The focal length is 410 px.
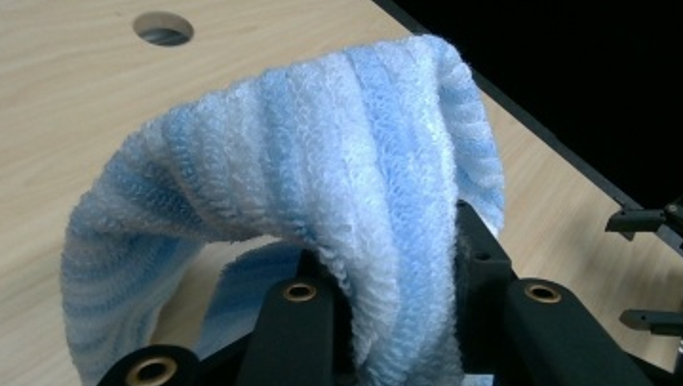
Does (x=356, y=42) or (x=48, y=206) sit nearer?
(x=48, y=206)

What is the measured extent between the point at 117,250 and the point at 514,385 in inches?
3.84

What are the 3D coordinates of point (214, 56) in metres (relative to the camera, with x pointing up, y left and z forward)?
(0.123, 0.114, 0.379)

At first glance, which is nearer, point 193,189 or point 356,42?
point 193,189

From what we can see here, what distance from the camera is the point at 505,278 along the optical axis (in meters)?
0.076

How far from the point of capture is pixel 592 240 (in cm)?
38.7

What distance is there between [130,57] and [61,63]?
0.157ft

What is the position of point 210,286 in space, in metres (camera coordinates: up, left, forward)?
(-0.059, 0.082, 0.261)

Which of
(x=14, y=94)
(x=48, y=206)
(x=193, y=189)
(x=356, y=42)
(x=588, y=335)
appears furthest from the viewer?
(x=356, y=42)

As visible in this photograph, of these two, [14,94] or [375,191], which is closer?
[375,191]

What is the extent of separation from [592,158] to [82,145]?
0.597m

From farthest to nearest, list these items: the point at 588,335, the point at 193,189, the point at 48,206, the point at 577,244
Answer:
the point at 577,244 → the point at 48,206 → the point at 193,189 → the point at 588,335

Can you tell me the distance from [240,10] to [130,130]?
0.629 feet

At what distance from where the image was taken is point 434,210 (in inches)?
3.07

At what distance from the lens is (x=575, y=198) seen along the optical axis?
415 millimetres

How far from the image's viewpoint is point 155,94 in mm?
334

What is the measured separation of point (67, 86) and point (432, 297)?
13.36 inches

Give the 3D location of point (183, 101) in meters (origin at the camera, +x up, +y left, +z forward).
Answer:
(0.073, 0.126, 0.339)

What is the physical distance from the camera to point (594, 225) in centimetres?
39.9

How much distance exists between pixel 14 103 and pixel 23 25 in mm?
83

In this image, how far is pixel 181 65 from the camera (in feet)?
1.183

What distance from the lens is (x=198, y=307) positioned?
0.252 metres

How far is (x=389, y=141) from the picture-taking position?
0.078 m
